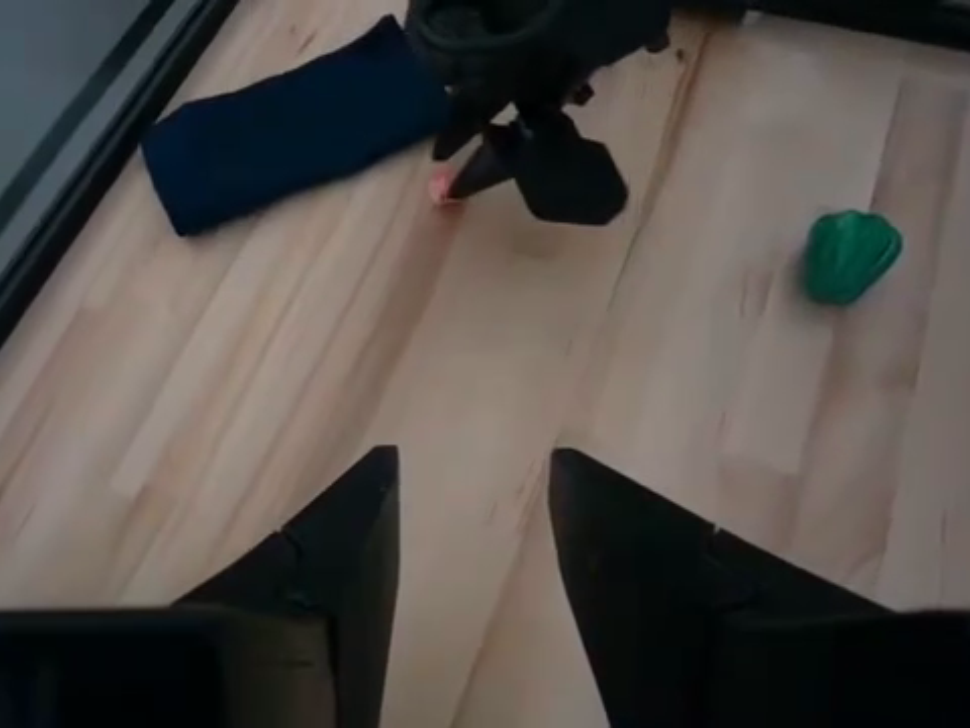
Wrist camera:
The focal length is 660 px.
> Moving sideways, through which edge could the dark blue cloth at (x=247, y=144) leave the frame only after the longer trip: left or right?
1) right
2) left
1
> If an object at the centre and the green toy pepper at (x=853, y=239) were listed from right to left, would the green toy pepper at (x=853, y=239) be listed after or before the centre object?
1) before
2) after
1
